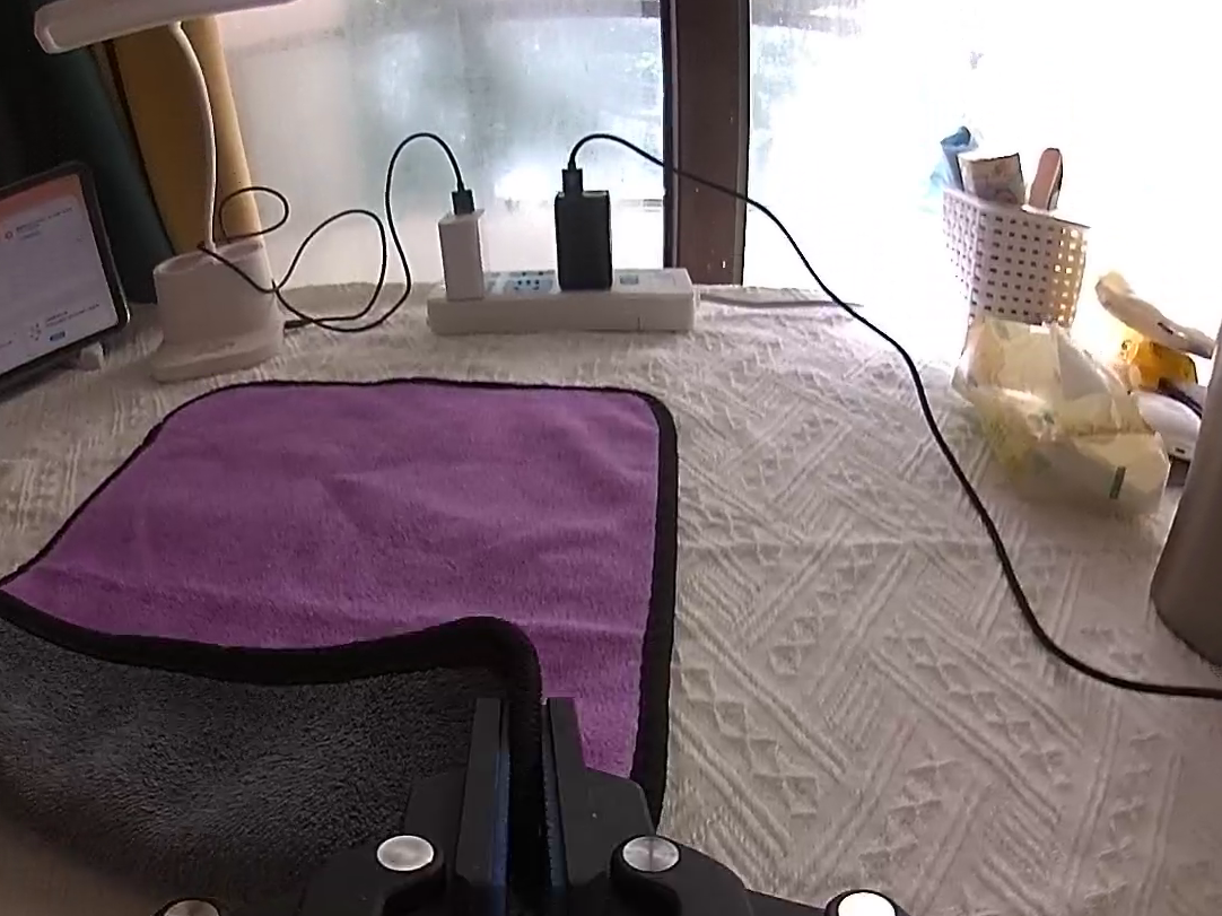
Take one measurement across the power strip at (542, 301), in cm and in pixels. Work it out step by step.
Physical size ≈ 18.8 cm
Edges: (428, 303), (693, 300)
Apparent size = √((693 − 428)² + (303 − 300)²) = 265 px
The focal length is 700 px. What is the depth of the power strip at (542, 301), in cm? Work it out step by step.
Depth = focal length × physical size / apparent size = 700 × 18.8 / 265 = 49.7 cm
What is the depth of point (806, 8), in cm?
45.7
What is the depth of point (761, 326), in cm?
46.8
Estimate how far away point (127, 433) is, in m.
0.401
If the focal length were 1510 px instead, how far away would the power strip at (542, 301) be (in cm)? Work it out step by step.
Depth = focal length × physical size / apparent size = 1510 × 18.8 / 265 = 107.1 cm
